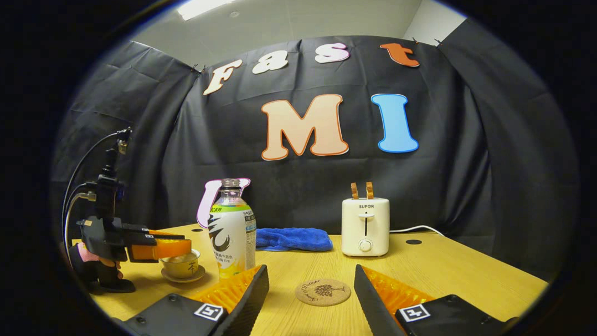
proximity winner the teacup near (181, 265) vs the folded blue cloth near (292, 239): The teacup.
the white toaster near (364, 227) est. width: 4.8 inches.
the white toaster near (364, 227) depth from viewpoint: 16.4 inches.
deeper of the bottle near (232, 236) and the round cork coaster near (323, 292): The round cork coaster.
